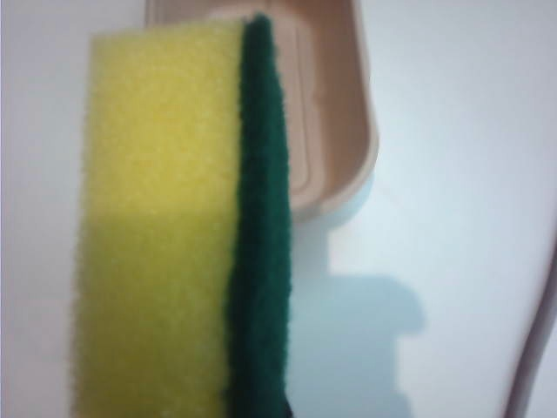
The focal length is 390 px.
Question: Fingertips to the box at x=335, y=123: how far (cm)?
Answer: 16.9 cm

